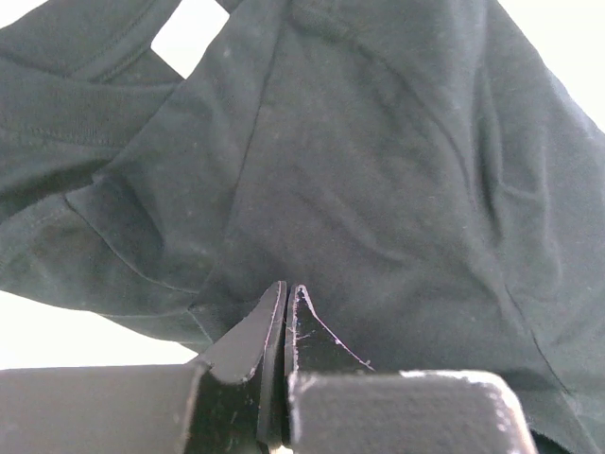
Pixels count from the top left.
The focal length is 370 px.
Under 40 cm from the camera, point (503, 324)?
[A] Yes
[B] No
A
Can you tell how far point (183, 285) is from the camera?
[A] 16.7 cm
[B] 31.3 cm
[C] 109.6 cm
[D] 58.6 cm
A
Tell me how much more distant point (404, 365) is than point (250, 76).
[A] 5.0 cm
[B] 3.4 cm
B
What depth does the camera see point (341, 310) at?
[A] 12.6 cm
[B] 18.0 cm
B
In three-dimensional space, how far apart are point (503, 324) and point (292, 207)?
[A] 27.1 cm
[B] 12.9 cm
B
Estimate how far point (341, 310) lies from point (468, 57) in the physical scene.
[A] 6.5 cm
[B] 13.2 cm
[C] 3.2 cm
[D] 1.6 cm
B
